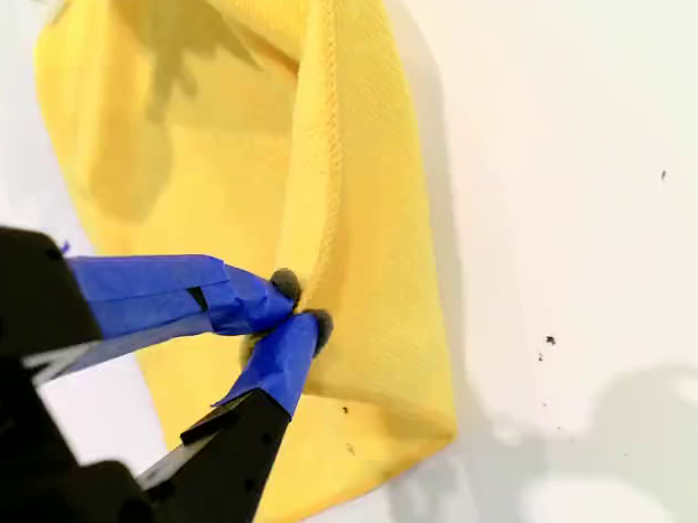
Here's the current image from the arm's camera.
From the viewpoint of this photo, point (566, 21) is 7 in away.
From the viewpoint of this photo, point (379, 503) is 10 in away.
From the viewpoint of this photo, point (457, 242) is 9 in away.
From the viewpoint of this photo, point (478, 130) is 8 in away.
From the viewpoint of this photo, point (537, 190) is 8 in away.
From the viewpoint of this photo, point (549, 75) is 8 in away.
